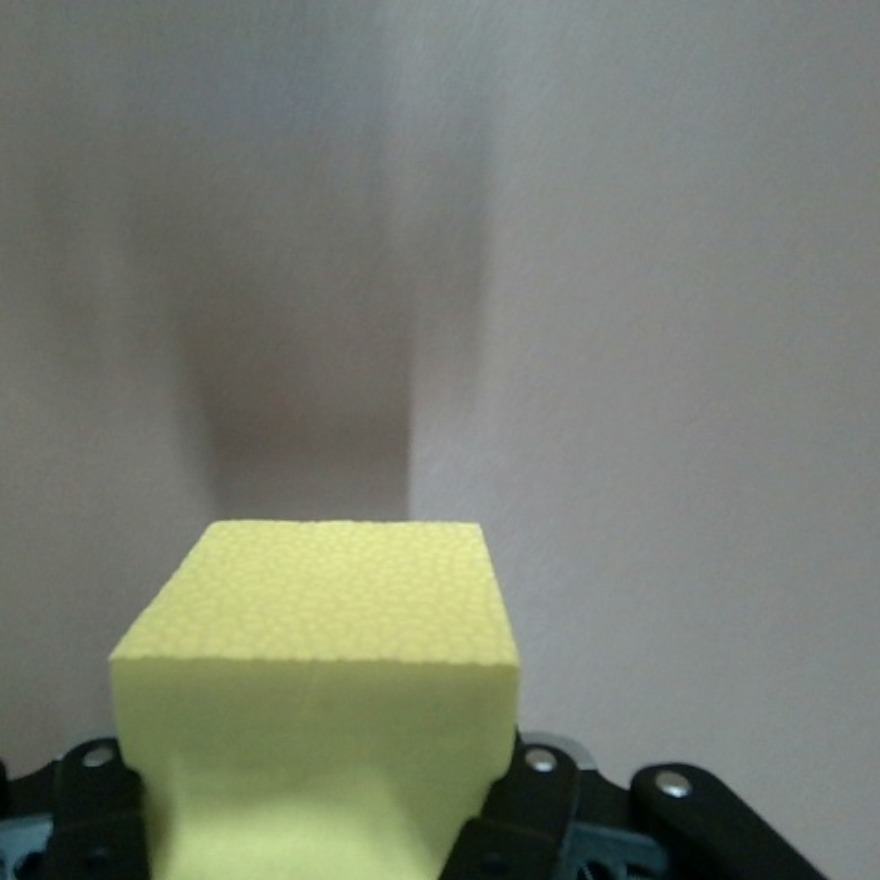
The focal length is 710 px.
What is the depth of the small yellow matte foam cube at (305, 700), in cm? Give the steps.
Physical size ≈ 5.9 cm
Endpoints: (114, 700), (516, 700)
Apparent size = 516 - 114 = 402 px
Depth = focal length * physical size / apparent size = 710 * 5.9 / 402 = 10.4 cm
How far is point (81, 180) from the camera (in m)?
0.199
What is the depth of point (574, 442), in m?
0.225
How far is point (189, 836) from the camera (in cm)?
10.9
